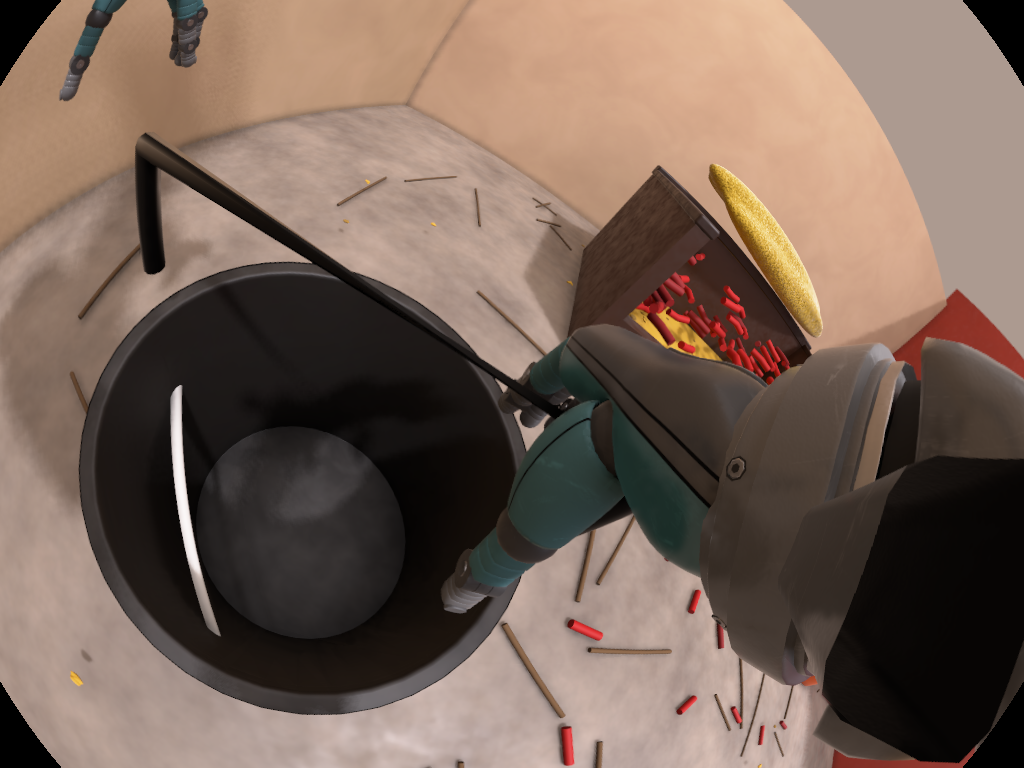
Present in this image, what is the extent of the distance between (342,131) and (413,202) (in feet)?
1.799

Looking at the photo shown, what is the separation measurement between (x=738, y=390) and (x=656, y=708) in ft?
2.724

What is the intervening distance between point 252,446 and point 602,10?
2.226m

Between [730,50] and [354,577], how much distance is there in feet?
8.001

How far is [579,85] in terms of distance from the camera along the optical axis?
1377mm

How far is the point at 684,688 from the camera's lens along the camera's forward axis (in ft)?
1.760

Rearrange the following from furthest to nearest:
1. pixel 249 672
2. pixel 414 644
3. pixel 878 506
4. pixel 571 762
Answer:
pixel 571 762 > pixel 414 644 > pixel 249 672 > pixel 878 506

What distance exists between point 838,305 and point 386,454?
279.3 cm

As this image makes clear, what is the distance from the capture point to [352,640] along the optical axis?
279 mm

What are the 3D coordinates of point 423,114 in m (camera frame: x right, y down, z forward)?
(-0.518, -1.577, 1.629)

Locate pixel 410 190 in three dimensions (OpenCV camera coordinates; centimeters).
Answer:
(-33.2, -63.4, 101.9)

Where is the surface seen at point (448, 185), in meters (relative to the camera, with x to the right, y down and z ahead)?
(-0.239, -0.746, 1.186)

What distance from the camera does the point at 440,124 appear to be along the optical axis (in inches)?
64.81

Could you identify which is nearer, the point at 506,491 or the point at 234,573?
the point at 506,491

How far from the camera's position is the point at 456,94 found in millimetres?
1525

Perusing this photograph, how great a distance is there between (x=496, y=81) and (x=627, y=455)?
7.043ft

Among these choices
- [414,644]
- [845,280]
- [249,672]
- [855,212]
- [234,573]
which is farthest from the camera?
[845,280]

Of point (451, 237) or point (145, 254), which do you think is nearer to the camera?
point (145, 254)

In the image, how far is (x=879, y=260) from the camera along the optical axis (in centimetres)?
136.4

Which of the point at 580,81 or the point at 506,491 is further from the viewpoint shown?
the point at 580,81

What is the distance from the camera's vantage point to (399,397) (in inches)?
15.08

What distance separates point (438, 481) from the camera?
0.384 metres

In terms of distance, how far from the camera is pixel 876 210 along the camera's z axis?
118.6 cm
